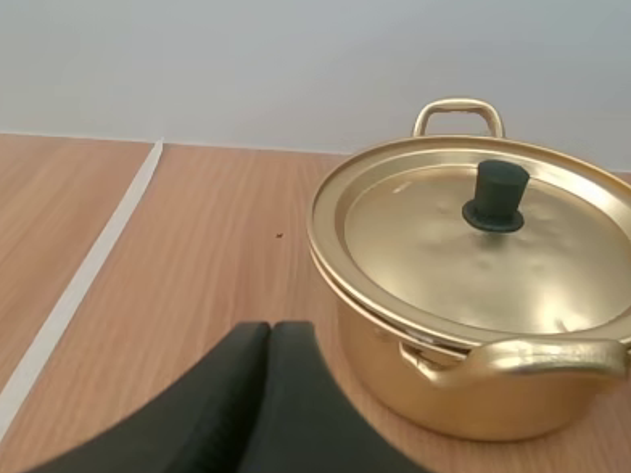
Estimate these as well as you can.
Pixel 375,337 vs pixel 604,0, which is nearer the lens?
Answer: pixel 375,337
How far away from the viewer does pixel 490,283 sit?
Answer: 25.3 cm
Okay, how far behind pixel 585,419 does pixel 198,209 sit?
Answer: 14.0 cm
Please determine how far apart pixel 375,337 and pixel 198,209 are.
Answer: 20.9 cm
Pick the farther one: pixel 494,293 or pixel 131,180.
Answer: pixel 131,180
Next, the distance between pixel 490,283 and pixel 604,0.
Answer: 28.0 cm
